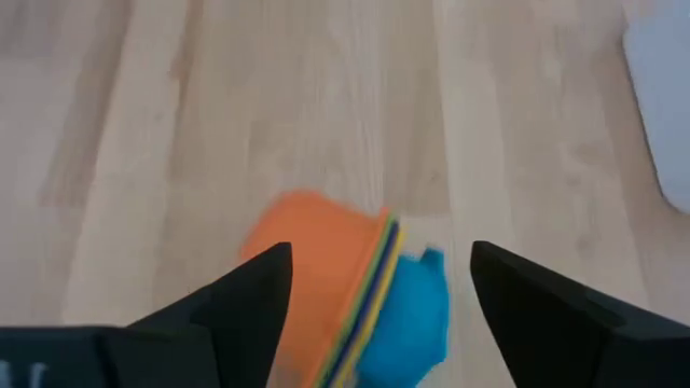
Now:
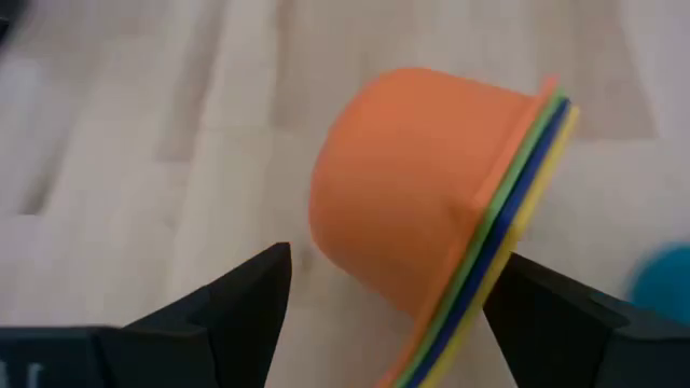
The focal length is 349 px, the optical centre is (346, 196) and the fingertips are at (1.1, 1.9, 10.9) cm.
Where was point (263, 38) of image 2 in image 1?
[163, 89]
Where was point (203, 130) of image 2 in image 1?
[96, 177]
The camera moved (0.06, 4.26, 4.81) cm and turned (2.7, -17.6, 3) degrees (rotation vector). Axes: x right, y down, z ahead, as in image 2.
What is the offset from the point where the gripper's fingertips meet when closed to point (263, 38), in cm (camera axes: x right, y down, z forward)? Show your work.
Same point in image 1: (163, 89)
Lens distortion: small
With the camera's turn undone = (163, 89) rotated by (-2.7, 17.6, -3) degrees = (281, 123)
Shift in y = 123 - 38 = 85 px
Pixels from centre = 123 - 196 = -73 px
Depth = (focal length * move down - pixels from centre * move ahead) / shift = (349 * 4.26 - (-73) * 4.81) / 85 = (1486.74 - (-351.13)) / 85 = 1837.87 / 85 = 21.6 cm
Right of the camera = (x - centre x) * depth / focal length = (263 - 346) * 21.6 / 349 = -5.1 cm
Down from the camera = (y - centre y) * depth / focal length = (38 - 196) * 21.6 / 349 = -9.8 cm
Offset = (right, down, depth) - fingertips = (-5.1, -9.8, 21.6) - (1.1, 1.9, 10.9) = (-6.2, -11.7, 10.7) cm
Would closing now pinch that exact spot? no
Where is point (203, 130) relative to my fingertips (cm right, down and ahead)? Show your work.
Same point in image 1: (96, 177)
Lens distortion: small
With the camera's turn undone = (96, 177) rotated by (-2.7, 17.6, -3) degrees = (232, 204)
Shift in y = 204 - 130 = 74 px
Pixels from centre = 204 - 196 = 8 px
Depth = (focal length * move down - pixels from centre * move ahead) / shift = (349 * 4.26 - 8 * 4.81) / 74 = (1486.74 - 38.48) / 74 = 1448.26 / 74 = 19.6 cm
Right of the camera = (x - centre x) * depth / focal length = (203 - 346) * 19.6 / 349 = -8.0 cm
Down from the camera = (y - centre y) * depth / focal length = (130 - 196) * 19.6 / 349 = -3.7 cm
Offset = (right, down, depth) - fingertips = (-8.0, -3.7, 19.6) - (1.1, 1.9, 10.9) = (-9.1, -5.6, 8.7) cm
Would closing now pinch that exact spot? no
